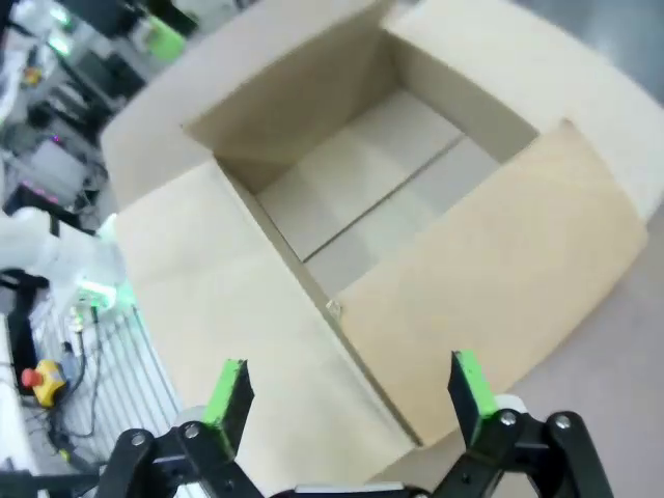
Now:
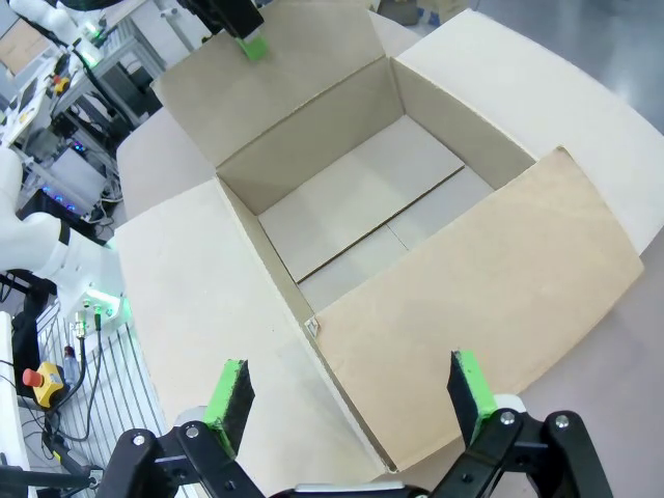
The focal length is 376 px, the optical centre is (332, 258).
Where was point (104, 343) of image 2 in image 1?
[102, 336]
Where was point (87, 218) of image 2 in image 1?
[70, 208]
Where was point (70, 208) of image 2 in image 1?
[52, 199]
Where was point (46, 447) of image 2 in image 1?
[48, 445]
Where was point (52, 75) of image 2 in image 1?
[24, 68]
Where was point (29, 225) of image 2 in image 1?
[18, 221]
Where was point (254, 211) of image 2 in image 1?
[252, 190]
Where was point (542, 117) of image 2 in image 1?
[543, 89]
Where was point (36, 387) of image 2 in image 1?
[37, 386]
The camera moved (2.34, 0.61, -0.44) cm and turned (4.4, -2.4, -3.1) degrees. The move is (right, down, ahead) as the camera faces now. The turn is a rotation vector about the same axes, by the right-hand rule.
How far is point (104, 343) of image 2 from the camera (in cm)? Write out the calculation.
Same point in image 1: (102, 336)
Lens distortion: too large to triangulate
Depth by eye ≈ 65.6 cm
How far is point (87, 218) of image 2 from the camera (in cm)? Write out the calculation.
Same point in image 1: (70, 208)
Lens distortion: too large to triangulate
Depth by eye ≈ 190.1 cm
